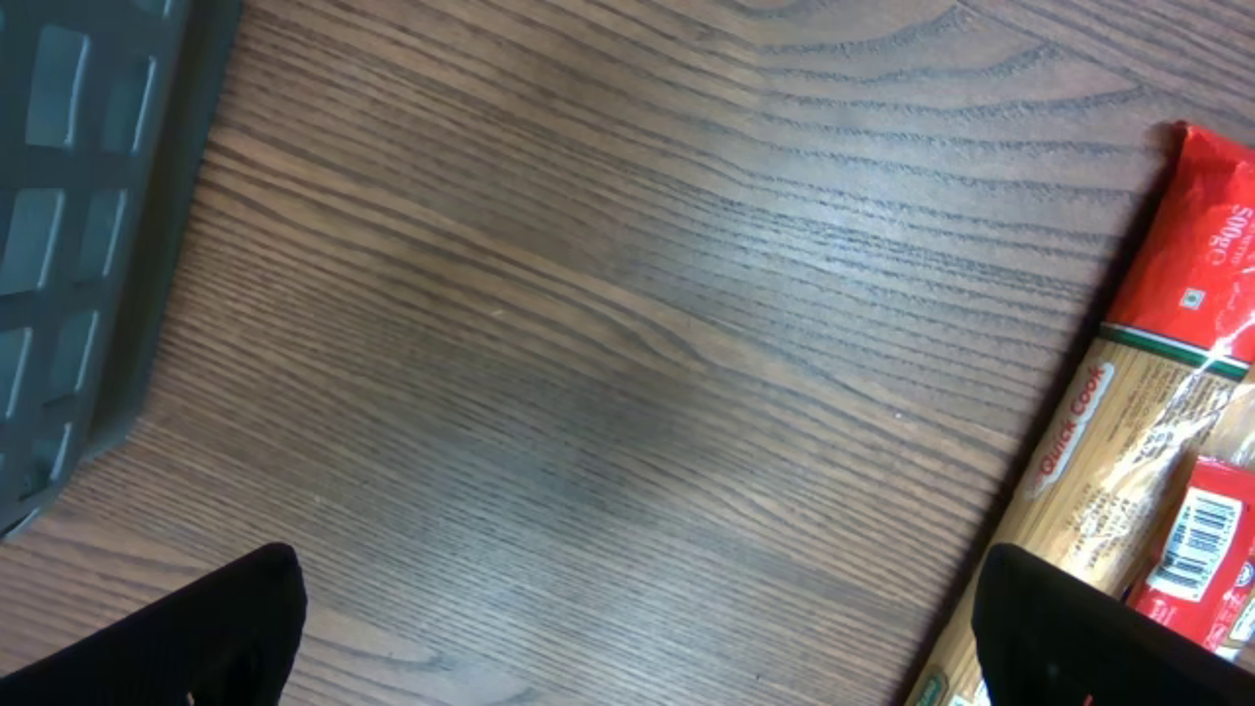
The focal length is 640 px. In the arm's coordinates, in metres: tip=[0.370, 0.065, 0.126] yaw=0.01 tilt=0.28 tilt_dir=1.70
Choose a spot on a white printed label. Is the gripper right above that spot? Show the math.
White printed label: at (1204, 528)
Where the gripper would land: (640, 385)
Offset right in the picture ≈ 0.167 m
Offset up in the picture ≈ -0.031 m
Picture right, in the arm's axes = (cos(yaw), sin(yaw)) = (cos(0.01), sin(0.01)) = (1.000, 0.010)
Picture up, in the arm's axes = (-sin(yaw), cos(yaw)) = (-0.010, 1.000)
Move = offset right · picture right + offset up · picture up = 0.167 · (1.000, 0.010) + (-0.031) · (-0.010, 1.000) = (0.167, -0.029) m
Target = tip + move = (0.370, 0.065) + (0.167, -0.029) = (0.537, 0.036) m
Length of the move = √(0.167² + (-0.029)²) = 0.169 m
Lined up (within 0.02 m)? 0.169 ≥ 0.02, so no
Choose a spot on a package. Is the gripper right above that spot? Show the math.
Package: at (1165, 363)
Where the gripper would land: (640, 385)
Offset right in the picture ≈ 0.164 m
Offset up in the picture ≈ 0.014 m
Picture right, in the arm's axes = (cos(yaw), sin(yaw)) = (cos(0.01), sin(0.01)) = (1.000, 0.010)
Picture up, in the arm's axes = (-sin(yaw), cos(yaw)) = (-0.010, 1.000)
Move = offset right · picture right + offset up · picture up = 0.164 · (1.000, 0.010) + 0.014 · (-0.010, 1.000) = (0.164, 0.016) m
Target = tip + move = (0.370, 0.065) + (0.164, 0.016) = (0.534, 0.081) m
Length of the move = √(0.164² + 0.016²) = 0.165 m
Lined up (within 0.02 m)? 0.165 ≥ 0.02, so no
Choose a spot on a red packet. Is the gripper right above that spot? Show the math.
Red packet: at (1191, 595)
Where the gripper would land: (640, 385)
Offset right in the picture ≈ 0.165 m
Offset up in the picture ≈ -0.052 m
Picture right, in the arm's axes = (cos(yaw), sin(yaw)) = (cos(0.01), sin(0.01)) = (1.000, 0.010)
Picture up, in the arm's axes = (-sin(yaw), cos(yaw)) = (-0.010, 1.000)
Move = offset right · picture right + offset up · picture up = 0.165 · (1.000, 0.010) + (-0.052) · (-0.010, 1.000) = (0.166, -0.050) m
Target = tip + move = (0.370, 0.065) + (0.166, -0.050) = (0.536, 0.015) m
Length of the move = √(0.166² + (-0.050)²) = 0.173 m
Lined up (within 0.02 m)? 0.173 ≥ 0.02, so no
